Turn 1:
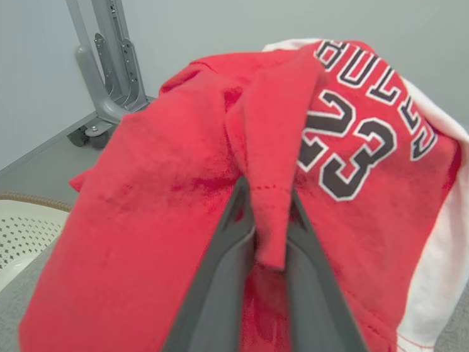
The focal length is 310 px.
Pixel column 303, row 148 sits 10.1 cm from the camera.
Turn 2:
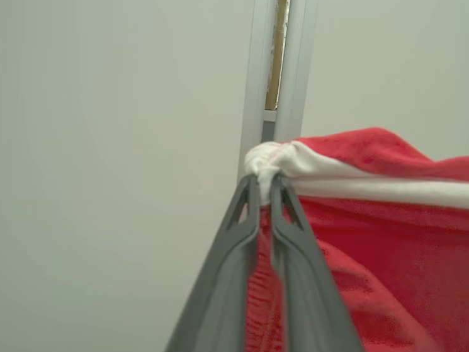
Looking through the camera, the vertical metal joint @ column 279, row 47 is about 36.6 cm away.
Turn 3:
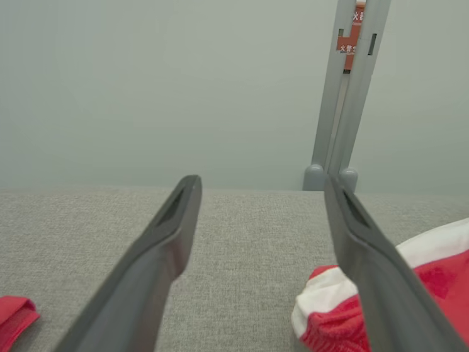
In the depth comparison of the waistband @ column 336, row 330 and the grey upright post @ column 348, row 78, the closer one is the waistband.
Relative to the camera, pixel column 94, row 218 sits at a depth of 27.8 cm.
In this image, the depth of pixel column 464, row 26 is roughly 47.1 cm.
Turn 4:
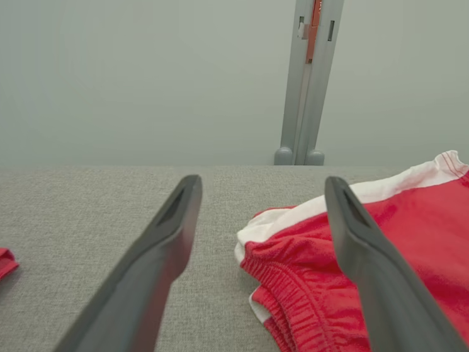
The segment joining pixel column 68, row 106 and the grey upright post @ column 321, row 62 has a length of 49.1 cm.
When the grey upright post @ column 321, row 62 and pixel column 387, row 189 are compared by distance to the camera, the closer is pixel column 387, row 189.
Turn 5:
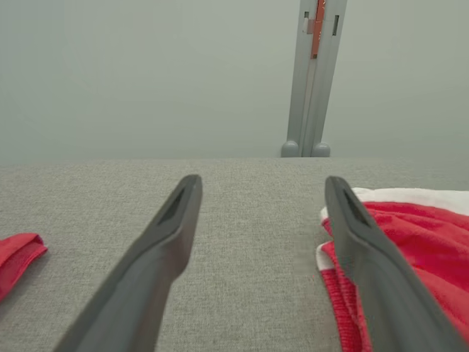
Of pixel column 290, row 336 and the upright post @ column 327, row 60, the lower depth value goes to pixel column 290, row 336.
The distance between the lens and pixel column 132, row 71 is 58.8 cm.
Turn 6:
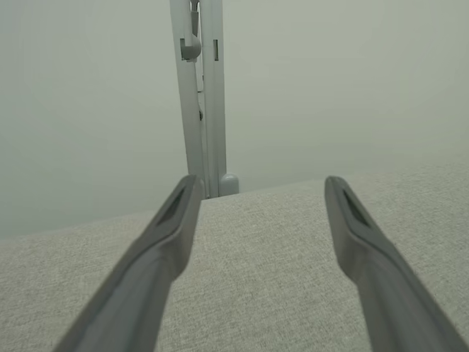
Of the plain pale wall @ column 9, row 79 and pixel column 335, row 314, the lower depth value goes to pixel column 335, row 314.
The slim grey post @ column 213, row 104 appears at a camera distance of 56.8 cm.
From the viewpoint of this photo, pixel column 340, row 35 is 57.3 cm away.
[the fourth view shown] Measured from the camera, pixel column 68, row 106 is 60.2 cm away.
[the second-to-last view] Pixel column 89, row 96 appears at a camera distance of 61.1 cm.
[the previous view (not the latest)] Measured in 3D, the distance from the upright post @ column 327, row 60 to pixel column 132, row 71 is 37.1 cm.
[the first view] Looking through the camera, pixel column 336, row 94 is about 10.7 cm away.
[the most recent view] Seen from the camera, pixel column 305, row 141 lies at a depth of 65.8 cm.
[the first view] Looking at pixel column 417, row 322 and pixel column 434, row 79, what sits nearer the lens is pixel column 417, row 322.
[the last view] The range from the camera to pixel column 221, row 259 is 23.4 cm.
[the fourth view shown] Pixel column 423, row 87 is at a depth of 59.2 cm.
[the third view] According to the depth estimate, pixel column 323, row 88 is 54.6 cm from the camera.
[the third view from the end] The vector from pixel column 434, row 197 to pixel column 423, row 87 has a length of 43.1 cm.
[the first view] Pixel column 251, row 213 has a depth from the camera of 8.3 cm.
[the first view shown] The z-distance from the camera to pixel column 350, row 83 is 11.0 cm.
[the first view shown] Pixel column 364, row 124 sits 10.5 cm from the camera.
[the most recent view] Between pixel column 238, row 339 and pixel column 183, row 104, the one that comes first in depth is pixel column 238, row 339.
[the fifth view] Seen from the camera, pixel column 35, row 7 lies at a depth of 52.5 cm.
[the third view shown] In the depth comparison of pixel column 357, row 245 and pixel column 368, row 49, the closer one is pixel column 357, row 245.
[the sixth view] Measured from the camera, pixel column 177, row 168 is 61.2 cm away.
